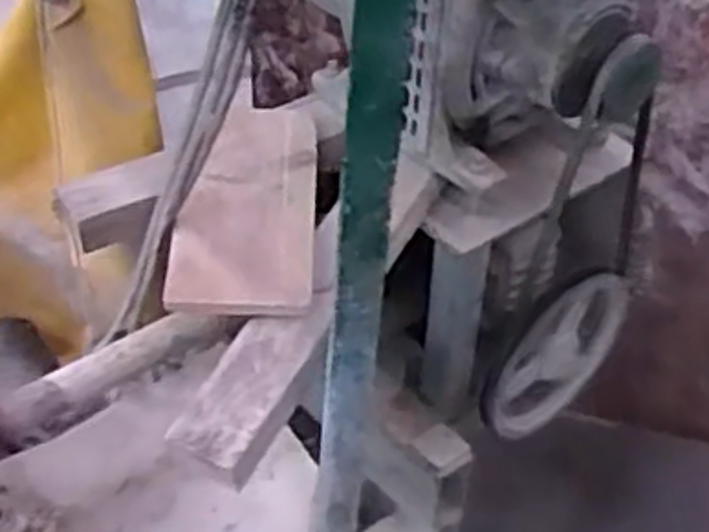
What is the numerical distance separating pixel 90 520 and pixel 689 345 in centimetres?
95.2

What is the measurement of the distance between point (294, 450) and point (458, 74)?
18.34 inches

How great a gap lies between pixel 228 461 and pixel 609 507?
1.01 meters

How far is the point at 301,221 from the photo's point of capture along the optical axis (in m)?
0.94

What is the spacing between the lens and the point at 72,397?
3.171 ft

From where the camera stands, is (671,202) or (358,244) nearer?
(358,244)

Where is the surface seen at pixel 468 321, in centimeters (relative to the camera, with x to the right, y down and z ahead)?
(11.5, 5.6, 107.5)

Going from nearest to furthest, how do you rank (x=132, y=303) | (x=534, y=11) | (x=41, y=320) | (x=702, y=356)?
(x=534, y=11), (x=132, y=303), (x=41, y=320), (x=702, y=356)

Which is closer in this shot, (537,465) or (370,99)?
(370,99)

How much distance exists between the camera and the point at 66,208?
97.2cm

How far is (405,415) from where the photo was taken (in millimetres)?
1142

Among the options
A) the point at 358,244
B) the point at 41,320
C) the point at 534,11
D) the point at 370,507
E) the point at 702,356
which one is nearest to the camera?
the point at 358,244

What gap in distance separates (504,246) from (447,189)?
0.293ft

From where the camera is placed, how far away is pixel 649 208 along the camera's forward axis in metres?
1.46

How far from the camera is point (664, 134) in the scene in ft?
4.45

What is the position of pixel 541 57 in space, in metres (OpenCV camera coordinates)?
(0.161, -0.179, 0.919)

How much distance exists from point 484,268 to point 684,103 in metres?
0.45

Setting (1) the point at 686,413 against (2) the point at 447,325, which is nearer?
(2) the point at 447,325

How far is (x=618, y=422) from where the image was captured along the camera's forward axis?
68.48 inches

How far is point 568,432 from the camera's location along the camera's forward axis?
5.664ft

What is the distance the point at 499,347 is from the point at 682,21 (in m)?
0.45

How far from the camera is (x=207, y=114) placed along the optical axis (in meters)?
0.81

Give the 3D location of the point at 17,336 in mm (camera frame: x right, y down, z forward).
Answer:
(-583, 122, 1829)
